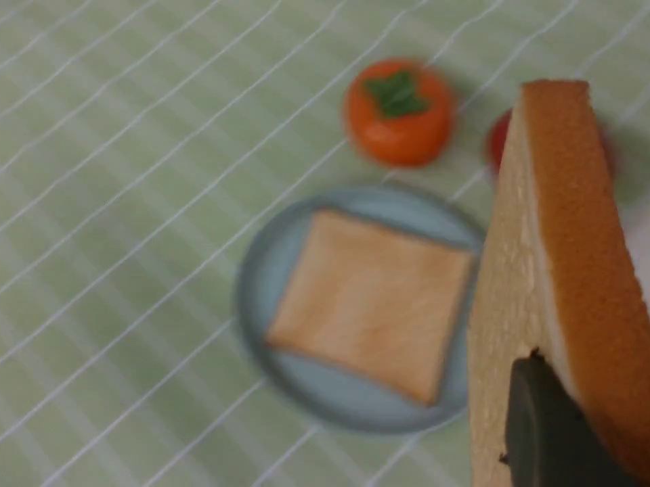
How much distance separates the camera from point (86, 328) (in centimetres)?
46.9

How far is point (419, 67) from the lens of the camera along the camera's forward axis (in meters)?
0.456

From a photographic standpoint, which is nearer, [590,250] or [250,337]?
[590,250]

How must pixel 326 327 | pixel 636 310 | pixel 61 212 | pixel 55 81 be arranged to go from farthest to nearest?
pixel 55 81, pixel 61 212, pixel 326 327, pixel 636 310

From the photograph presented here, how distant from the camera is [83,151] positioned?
53.6cm

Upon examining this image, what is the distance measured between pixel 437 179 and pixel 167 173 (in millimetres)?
221

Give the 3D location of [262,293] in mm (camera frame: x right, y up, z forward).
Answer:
(-46, -37, 455)

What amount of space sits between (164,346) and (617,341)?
0.392 metres

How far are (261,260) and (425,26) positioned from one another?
0.841 feet

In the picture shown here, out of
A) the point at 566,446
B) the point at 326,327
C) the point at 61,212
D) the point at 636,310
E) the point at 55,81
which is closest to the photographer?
the point at 566,446

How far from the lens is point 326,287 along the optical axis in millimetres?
433

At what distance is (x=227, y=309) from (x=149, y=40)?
0.280m

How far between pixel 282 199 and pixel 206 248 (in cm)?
7.0

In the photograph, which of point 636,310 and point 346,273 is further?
point 346,273

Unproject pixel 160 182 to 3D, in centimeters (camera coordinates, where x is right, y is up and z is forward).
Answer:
(-13.6, 5.1, 51.2)

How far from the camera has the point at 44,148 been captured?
54.4 centimetres

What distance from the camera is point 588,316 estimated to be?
0.353ft

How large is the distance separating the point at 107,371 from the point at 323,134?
249 mm

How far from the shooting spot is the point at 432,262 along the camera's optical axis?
427 mm

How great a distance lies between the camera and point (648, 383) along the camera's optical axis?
3.71 inches

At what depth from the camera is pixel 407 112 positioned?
0.438m

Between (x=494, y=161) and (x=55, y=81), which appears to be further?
(x=55, y=81)

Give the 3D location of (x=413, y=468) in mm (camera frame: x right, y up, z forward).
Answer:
(57, -146, 394)
